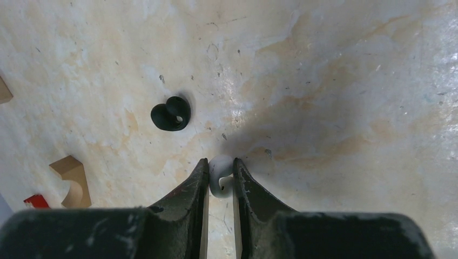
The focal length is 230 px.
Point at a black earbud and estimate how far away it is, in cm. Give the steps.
Location: (170, 114)
Opposite edges: (155, 125), (189, 105)
Apparent size = sqrt((189 - 155)^2 + (125 - 105)^2) = 39 px
Real size: about 2.7 cm
Depth = focal length * real size / apparent size = 230 * 2.7 / 39 = 15.9 cm
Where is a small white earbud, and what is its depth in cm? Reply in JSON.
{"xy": [218, 170], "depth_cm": 13.9}
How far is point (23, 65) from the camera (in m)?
0.248
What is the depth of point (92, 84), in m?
0.199
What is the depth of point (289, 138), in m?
0.126
